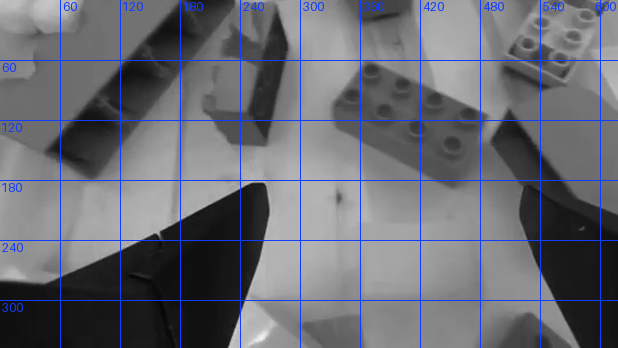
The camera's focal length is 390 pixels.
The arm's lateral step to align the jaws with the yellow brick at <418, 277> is 5 mm right.
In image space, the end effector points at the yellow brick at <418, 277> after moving down.
